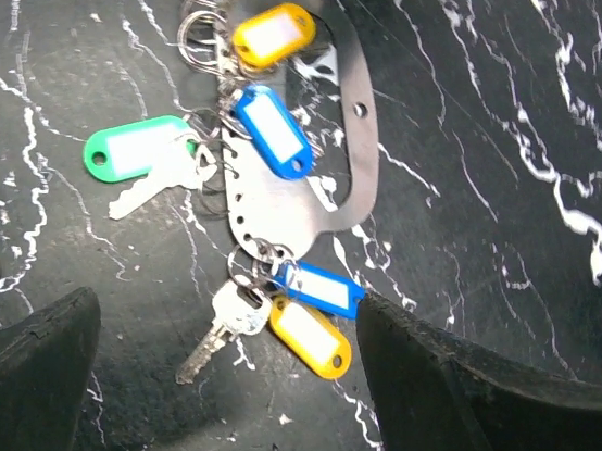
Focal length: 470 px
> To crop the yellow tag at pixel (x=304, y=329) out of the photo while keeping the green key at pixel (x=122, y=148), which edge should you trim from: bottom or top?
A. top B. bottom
B
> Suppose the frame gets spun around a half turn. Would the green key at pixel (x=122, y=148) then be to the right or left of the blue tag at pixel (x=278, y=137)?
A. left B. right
B
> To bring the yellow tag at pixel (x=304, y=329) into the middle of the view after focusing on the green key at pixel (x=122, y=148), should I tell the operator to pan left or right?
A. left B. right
B
